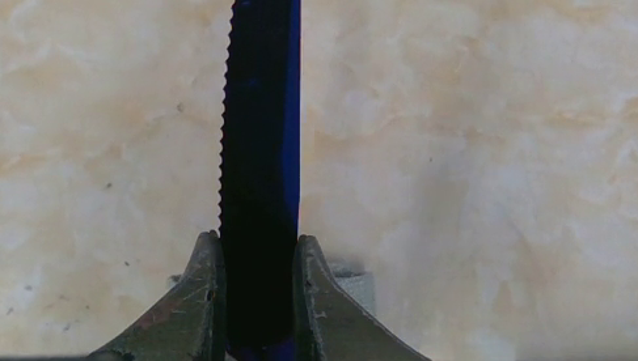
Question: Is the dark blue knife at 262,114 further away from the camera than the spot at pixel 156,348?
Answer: yes

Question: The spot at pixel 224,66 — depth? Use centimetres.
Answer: 25.6 centimetres

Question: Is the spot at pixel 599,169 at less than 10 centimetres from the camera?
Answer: no

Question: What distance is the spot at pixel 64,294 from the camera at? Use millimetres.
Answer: 235 millimetres

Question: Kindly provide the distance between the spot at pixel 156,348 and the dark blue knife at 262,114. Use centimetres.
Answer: 6.4 centimetres

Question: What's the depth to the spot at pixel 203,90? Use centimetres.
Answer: 25.3 centimetres

